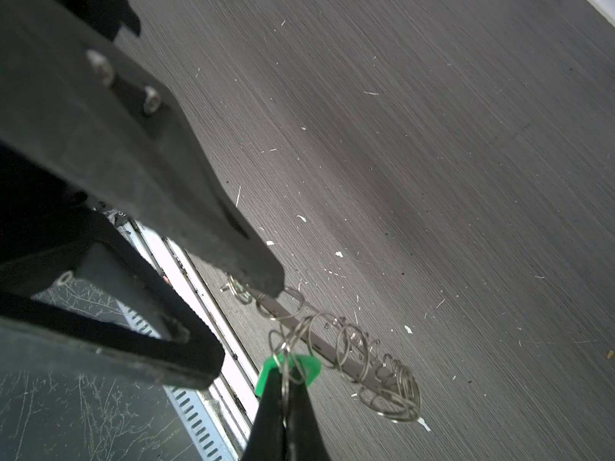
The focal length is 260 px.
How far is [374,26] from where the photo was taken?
1.413 feet

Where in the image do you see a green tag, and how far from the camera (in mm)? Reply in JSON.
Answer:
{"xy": [307, 365], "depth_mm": 91}

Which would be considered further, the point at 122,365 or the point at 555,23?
the point at 555,23

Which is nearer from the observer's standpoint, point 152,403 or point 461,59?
point 152,403

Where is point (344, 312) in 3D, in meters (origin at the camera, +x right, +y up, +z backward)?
(0.051, -0.112, -0.381)

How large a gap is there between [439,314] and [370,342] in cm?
10.4

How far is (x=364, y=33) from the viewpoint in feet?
1.409

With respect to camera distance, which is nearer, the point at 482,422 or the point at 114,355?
the point at 114,355

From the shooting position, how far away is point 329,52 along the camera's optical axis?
1.399 feet

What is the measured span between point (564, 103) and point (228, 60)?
514mm

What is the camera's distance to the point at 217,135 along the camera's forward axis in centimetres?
41.3

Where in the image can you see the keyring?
(325, 350)

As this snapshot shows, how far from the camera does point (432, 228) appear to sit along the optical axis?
0.394m

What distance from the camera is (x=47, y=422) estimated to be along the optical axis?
0.360 m

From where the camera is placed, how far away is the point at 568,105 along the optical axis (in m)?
0.413

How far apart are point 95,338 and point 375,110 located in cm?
43.6

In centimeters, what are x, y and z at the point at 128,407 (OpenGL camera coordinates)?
(-26.9, -24.9, -36.3)

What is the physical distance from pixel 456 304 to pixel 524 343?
0.097 metres

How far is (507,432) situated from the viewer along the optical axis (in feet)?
1.192
